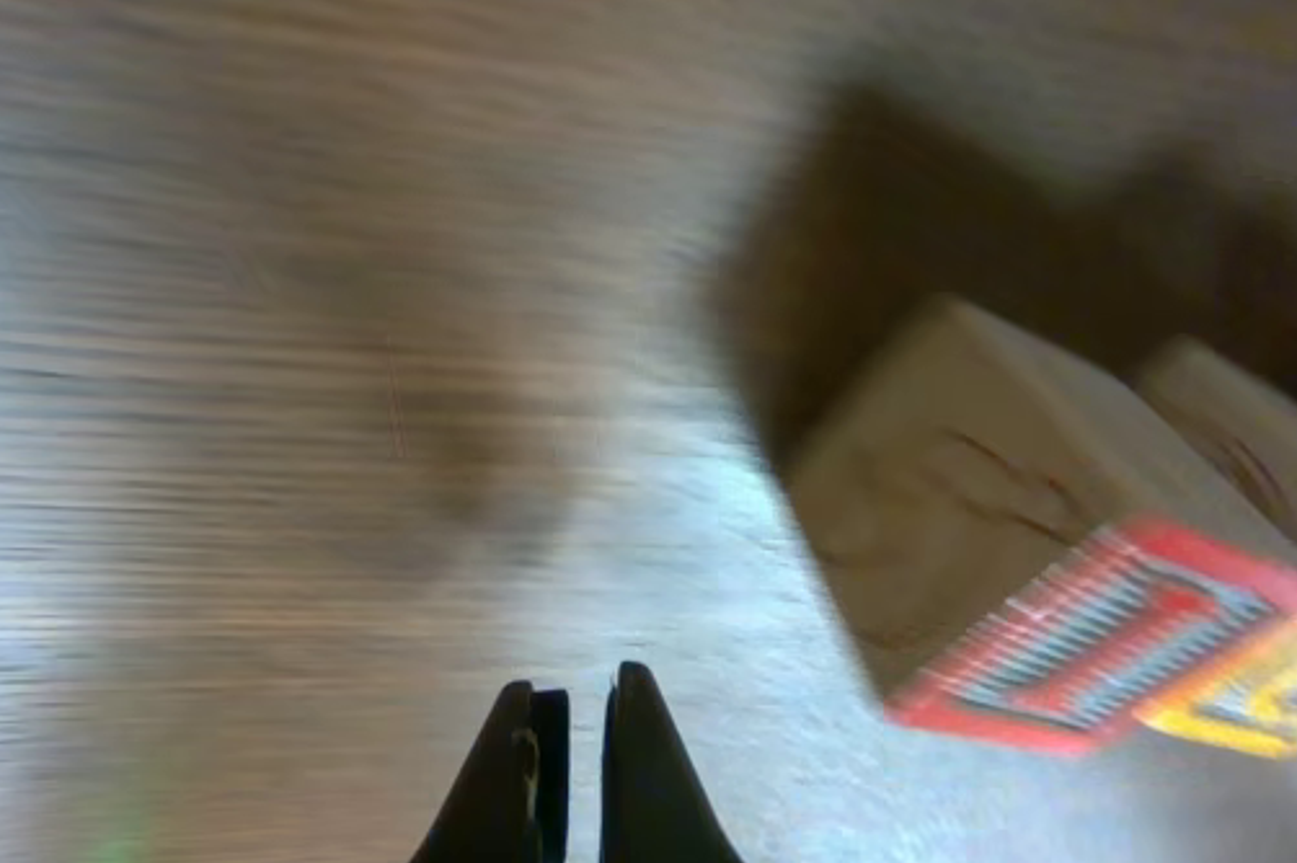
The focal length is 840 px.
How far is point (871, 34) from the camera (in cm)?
6.5
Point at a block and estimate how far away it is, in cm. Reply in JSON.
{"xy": [1050, 559], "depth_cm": 6.6}
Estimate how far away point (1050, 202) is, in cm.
7.7
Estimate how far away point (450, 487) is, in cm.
9.1
